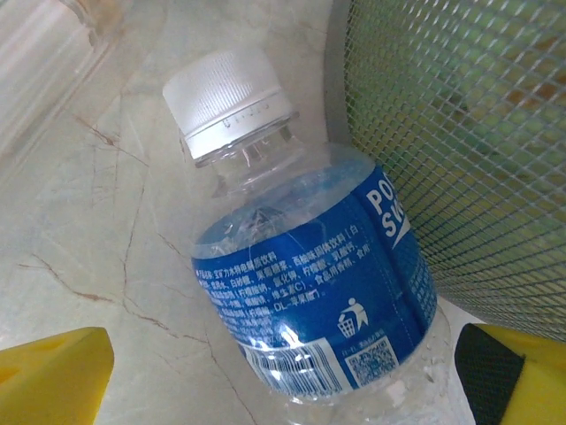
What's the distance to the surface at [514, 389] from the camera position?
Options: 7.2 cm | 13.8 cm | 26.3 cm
7.2 cm
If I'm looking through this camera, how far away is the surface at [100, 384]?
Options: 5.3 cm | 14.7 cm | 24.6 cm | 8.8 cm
8.8 cm
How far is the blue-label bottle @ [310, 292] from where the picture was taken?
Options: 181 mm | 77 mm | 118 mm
77 mm
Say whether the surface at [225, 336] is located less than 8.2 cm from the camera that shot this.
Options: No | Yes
No
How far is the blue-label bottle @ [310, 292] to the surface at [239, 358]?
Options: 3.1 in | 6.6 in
3.1 in
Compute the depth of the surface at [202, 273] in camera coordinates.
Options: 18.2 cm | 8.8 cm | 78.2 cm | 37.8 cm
8.8 cm
